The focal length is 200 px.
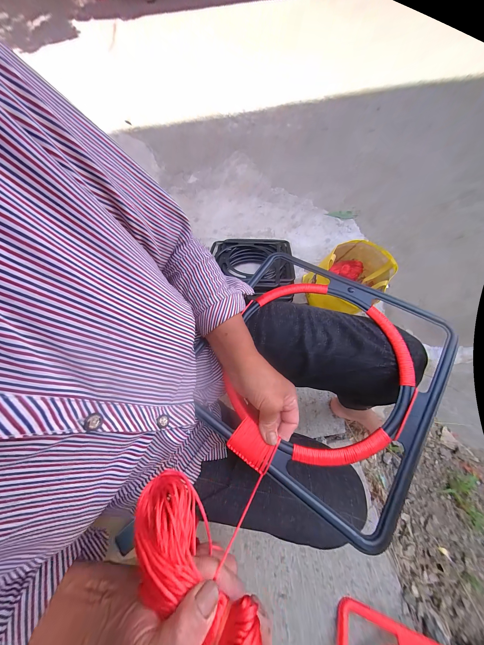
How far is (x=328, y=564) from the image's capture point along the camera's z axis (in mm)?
550

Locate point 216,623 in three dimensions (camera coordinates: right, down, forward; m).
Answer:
(-0.019, 0.221, 0.149)

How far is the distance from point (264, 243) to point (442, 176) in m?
1.015

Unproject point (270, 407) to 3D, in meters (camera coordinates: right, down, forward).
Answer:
(0.035, 0.105, 0.252)

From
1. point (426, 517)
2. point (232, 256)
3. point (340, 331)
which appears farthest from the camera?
point (232, 256)

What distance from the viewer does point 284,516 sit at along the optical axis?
0.297 metres

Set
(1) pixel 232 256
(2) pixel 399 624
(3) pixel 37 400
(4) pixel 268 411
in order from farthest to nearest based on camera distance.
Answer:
1. (1) pixel 232 256
2. (2) pixel 399 624
3. (4) pixel 268 411
4. (3) pixel 37 400

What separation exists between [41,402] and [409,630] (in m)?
0.918

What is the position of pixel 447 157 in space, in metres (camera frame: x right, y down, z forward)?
(1.047, -0.843, 1.040)

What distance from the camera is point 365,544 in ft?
0.735

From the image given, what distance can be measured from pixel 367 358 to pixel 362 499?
0.236 m

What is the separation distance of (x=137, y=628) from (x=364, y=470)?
2.458 feet

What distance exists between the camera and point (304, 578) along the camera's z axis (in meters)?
0.546

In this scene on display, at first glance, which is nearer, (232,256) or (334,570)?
(334,570)

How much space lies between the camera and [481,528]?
0.558m

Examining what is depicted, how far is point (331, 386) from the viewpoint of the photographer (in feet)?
1.188

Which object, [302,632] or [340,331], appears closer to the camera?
[340,331]

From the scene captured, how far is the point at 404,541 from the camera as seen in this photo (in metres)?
0.566

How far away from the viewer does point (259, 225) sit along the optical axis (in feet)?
3.456

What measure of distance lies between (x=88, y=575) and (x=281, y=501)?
233mm

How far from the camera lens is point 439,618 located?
0.517 meters

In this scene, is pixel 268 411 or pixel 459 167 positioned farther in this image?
pixel 459 167

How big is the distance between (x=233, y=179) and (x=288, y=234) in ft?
1.843
